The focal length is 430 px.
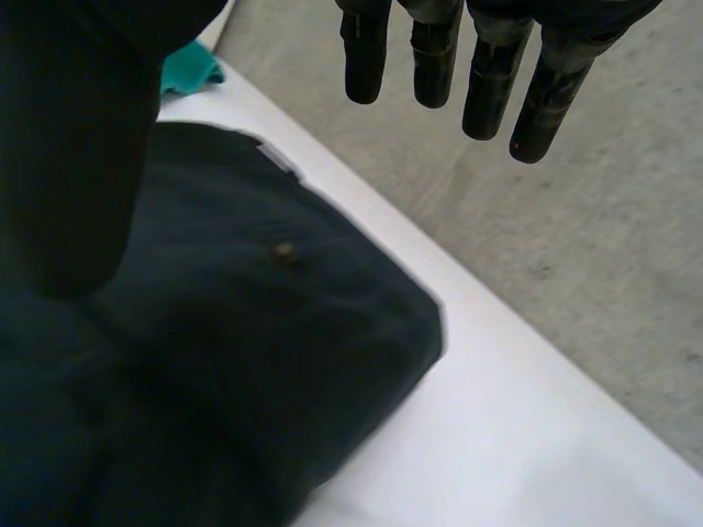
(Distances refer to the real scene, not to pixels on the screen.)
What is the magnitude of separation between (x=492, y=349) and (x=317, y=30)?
0.644m

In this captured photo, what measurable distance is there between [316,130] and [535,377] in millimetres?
562

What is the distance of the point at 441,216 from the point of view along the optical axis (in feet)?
2.273

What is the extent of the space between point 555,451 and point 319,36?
745 mm

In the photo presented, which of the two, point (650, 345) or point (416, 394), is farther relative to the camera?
point (650, 345)

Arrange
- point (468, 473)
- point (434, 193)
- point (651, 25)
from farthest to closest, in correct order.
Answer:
point (434, 193)
point (651, 25)
point (468, 473)

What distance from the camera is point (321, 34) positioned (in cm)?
78.2

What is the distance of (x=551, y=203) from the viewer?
60.6 centimetres

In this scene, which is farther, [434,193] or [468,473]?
[434,193]

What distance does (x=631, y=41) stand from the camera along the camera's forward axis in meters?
0.544

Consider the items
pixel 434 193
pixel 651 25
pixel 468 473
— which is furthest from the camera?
pixel 434 193

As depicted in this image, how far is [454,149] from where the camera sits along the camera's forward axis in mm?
673

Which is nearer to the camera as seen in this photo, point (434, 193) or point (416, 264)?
point (416, 264)

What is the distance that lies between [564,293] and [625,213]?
131 mm

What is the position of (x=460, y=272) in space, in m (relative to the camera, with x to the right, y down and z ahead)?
(0.167, 0.019, 0.641)

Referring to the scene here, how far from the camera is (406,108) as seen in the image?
2.323ft

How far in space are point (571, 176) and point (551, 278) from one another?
5.67 inches

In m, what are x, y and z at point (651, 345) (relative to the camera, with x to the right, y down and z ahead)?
(0.396, 0.111, 0.558)

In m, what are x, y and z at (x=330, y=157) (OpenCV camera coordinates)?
(-0.031, -0.177, 0.750)

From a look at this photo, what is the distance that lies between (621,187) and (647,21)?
0.671 ft

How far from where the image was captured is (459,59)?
65.8 cm

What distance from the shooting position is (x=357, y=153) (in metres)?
0.763

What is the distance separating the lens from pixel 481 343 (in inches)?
18.12
